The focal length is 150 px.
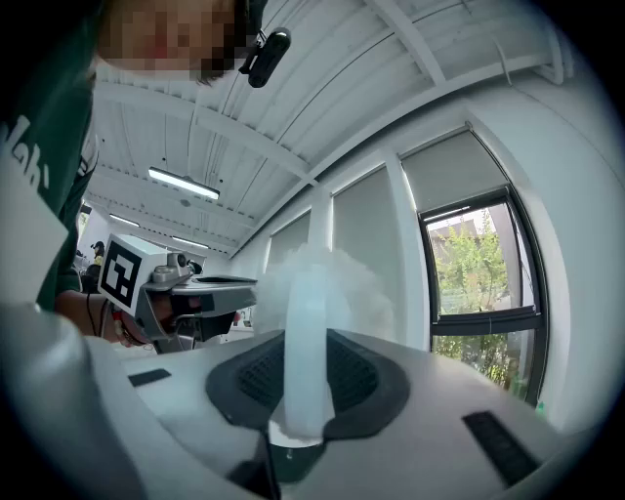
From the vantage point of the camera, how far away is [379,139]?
1.170m

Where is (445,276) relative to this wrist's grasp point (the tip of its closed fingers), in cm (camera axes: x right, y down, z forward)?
(92.9, 11.5, 70.7)

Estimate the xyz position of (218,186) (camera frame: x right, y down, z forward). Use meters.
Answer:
(-1.565, -1.105, 2.090)

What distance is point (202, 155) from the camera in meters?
1.513

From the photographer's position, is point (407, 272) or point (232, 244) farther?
point (232, 244)

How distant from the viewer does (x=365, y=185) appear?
1.420 metres

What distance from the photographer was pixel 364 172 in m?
1.415

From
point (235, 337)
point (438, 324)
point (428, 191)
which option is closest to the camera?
point (438, 324)

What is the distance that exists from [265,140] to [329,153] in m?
0.728

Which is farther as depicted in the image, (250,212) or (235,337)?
(250,212)

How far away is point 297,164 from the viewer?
1.614 m

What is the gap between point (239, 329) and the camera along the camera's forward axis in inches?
64.04

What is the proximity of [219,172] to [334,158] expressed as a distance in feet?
5.513

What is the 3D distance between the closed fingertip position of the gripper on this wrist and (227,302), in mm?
103

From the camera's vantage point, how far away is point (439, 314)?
2.456 feet

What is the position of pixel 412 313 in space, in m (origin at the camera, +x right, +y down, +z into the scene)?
(0.576, 0.355, 0.723)

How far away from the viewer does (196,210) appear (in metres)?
2.723

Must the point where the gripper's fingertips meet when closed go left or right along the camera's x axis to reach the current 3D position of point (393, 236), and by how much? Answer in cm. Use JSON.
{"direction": "right", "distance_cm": 63.0}

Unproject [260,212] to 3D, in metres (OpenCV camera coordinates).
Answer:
(-1.049, -0.804, 2.814)

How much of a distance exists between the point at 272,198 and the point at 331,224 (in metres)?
1.313

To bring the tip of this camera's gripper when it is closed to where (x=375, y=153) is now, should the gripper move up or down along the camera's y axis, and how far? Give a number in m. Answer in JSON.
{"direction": "up", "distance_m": 0.994}

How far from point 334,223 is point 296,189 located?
0.773m

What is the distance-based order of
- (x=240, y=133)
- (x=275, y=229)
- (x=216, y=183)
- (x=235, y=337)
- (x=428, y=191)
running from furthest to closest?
(x=275, y=229), (x=216, y=183), (x=235, y=337), (x=240, y=133), (x=428, y=191)

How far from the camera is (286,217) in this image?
7.732 ft

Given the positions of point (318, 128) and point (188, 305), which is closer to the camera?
point (188, 305)

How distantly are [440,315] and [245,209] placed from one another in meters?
3.212

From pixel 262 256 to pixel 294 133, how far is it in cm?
225.0
